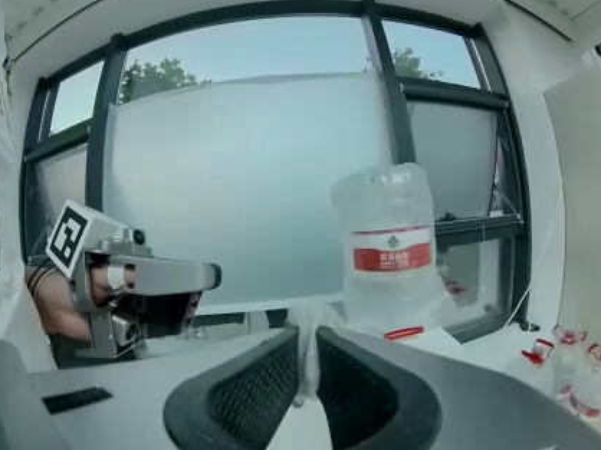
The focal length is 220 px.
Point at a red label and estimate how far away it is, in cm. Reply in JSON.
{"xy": [368, 259], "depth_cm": 51.8}
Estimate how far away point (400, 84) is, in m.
1.007
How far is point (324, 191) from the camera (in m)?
1.086
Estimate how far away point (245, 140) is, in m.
1.067
